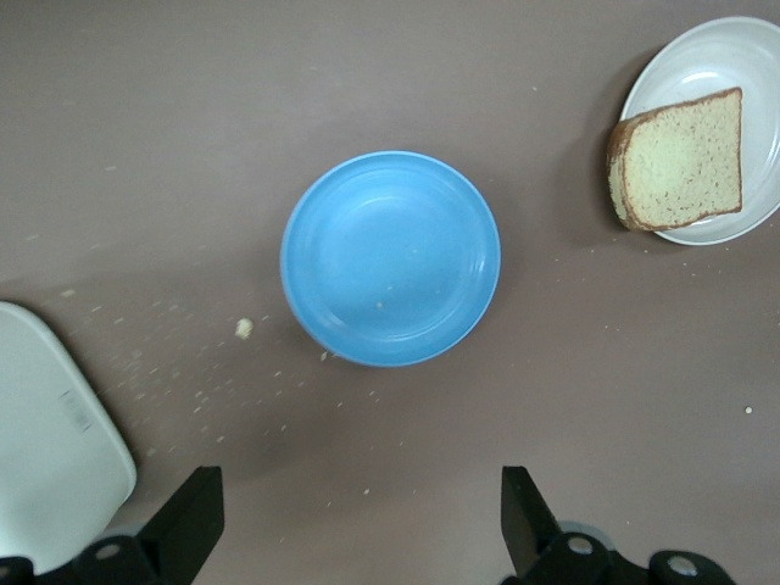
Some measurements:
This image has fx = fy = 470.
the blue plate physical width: 19.9 cm
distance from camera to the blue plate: 43.9 cm
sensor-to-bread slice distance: 41.7 cm
